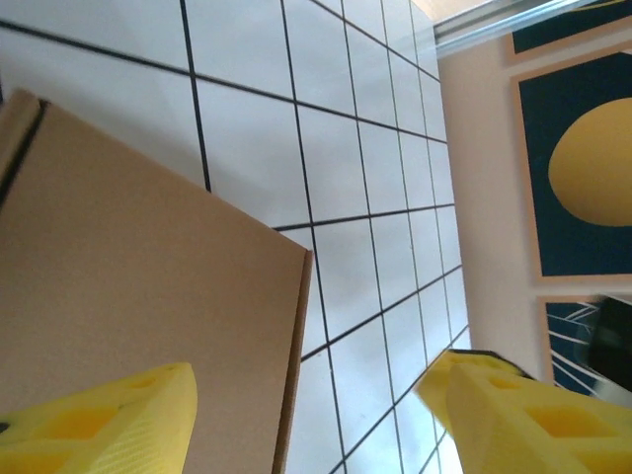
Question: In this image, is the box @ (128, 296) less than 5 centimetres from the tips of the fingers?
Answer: no

